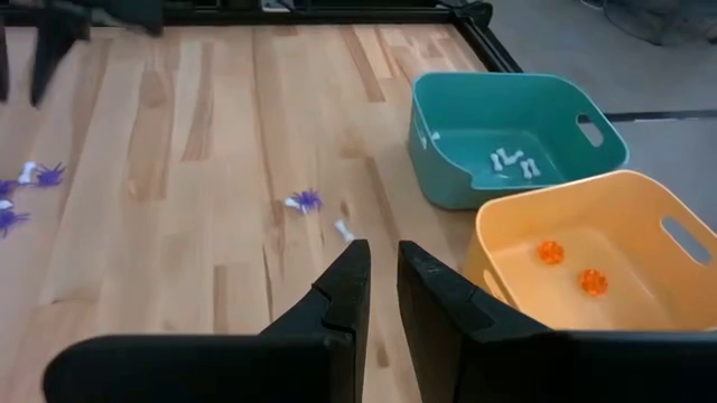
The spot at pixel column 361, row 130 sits 446 mm from the camera.
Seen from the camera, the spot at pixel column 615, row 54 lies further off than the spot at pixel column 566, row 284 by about 2140 mm.
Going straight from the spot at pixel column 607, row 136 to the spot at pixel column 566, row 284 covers 164 mm.
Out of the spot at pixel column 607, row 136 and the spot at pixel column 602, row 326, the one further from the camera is the spot at pixel column 607, row 136.
